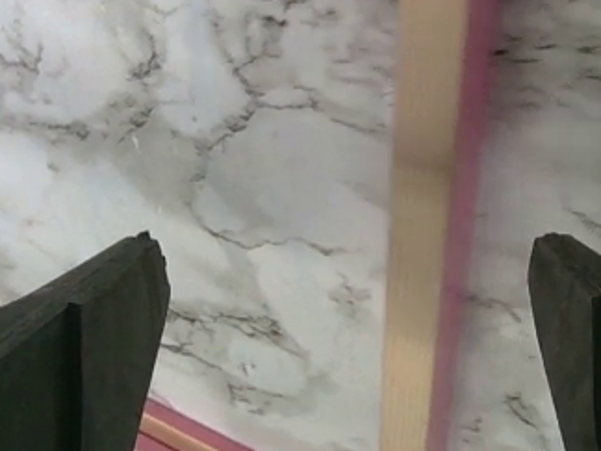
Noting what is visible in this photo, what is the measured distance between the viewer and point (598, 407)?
0.346ft

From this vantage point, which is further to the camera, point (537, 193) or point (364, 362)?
point (364, 362)

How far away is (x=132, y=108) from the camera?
23.9 centimetres

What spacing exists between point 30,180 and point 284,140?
0.13m

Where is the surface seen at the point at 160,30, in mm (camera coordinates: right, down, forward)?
(-41, -57, 213)

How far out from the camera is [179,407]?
32.8 cm

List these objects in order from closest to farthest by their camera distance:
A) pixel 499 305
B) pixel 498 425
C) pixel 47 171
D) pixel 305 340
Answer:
1. pixel 499 305
2. pixel 498 425
3. pixel 305 340
4. pixel 47 171

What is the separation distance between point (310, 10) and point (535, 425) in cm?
13.7

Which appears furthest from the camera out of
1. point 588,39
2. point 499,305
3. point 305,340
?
point 305,340

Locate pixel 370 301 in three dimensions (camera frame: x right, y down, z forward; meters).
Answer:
(0.022, 0.023, 0.227)

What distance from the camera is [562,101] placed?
15.7 cm

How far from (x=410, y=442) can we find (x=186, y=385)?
0.399ft

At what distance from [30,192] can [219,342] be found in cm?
9.7

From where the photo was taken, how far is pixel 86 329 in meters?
0.11

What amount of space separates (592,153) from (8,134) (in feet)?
0.72

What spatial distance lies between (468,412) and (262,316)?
77mm

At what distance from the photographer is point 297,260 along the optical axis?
0.770 ft

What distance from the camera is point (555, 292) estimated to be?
5.07 inches

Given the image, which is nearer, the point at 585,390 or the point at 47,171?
the point at 585,390

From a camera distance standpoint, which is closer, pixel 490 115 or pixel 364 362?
pixel 490 115

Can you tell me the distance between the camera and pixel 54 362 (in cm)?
10.2

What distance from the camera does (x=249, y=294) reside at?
25.8 cm

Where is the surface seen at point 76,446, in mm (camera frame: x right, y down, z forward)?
(-31, 31, 110)
